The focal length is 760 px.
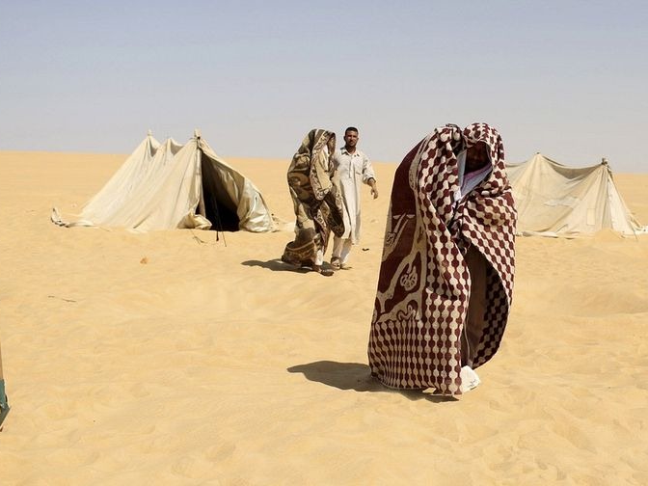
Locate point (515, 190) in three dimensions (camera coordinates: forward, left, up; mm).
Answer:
(15323, -3870, 1062)

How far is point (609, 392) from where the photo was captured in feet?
15.5

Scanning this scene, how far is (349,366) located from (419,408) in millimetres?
1229

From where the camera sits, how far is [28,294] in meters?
7.52

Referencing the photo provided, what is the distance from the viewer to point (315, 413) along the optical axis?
411cm

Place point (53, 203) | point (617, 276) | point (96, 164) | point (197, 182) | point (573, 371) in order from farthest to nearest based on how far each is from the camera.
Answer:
1. point (96, 164)
2. point (53, 203)
3. point (197, 182)
4. point (617, 276)
5. point (573, 371)

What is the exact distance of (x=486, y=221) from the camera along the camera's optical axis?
4.32 metres

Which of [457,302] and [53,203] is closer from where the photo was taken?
[457,302]

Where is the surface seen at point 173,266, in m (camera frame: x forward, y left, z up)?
(9.77, 1.94, -0.30)

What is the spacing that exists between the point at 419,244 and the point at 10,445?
2443 millimetres

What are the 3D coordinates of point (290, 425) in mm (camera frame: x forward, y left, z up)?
(3955, 174, -953)

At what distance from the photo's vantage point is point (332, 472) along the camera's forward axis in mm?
3469

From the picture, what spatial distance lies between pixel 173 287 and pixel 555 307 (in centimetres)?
415

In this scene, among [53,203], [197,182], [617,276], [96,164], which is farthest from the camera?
[96,164]

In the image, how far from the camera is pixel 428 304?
427 centimetres

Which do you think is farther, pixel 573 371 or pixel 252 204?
pixel 252 204

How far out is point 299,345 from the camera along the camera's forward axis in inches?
236

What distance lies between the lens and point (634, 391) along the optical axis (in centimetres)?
476

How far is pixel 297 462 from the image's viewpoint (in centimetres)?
357

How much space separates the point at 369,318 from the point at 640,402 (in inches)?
114

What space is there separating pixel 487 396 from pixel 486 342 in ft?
1.15

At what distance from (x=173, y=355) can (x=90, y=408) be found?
3.91 ft

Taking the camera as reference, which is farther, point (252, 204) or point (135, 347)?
point (252, 204)
